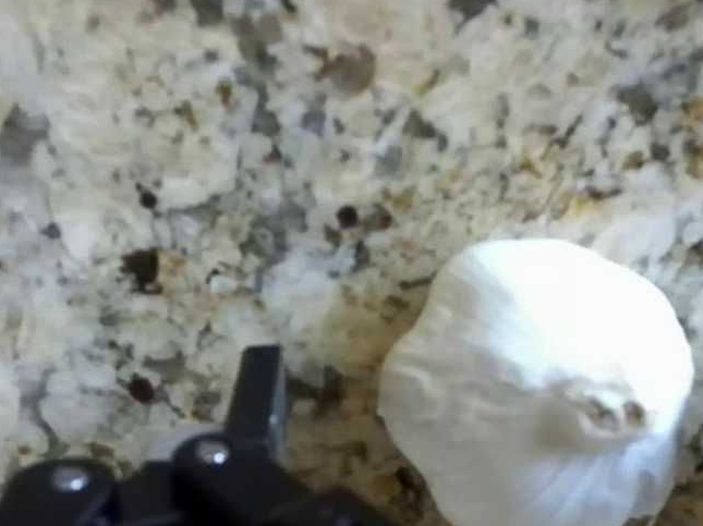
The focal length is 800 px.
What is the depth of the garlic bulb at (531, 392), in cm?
14.1
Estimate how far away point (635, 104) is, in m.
0.159
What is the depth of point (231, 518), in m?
0.101
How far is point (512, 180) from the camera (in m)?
0.165
